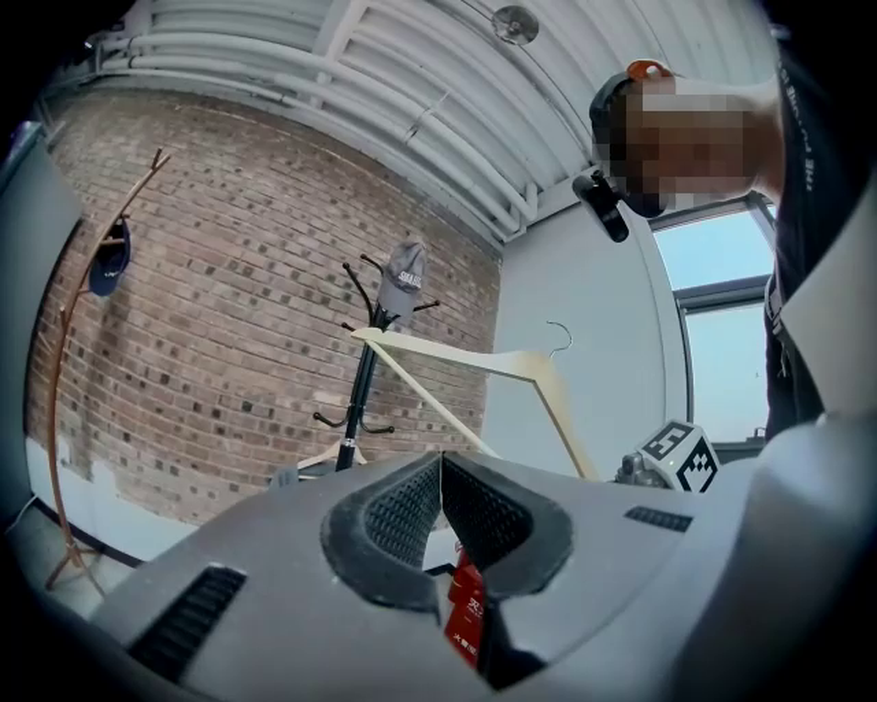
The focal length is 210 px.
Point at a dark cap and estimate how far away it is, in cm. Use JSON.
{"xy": [403, 274], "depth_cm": 60.6}
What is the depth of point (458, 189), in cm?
123.5
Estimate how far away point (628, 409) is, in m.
0.773
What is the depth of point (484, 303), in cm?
153.8
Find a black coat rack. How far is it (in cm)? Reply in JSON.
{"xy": [378, 318], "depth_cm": 71.8}
